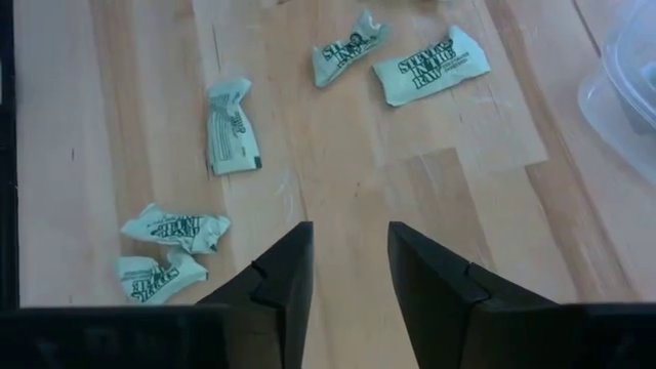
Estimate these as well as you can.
<question>whats the distance gripper tips -> the pale green packet at 415,76
Round it.</question>
<answer>It measures 12 centimeters.</answer>
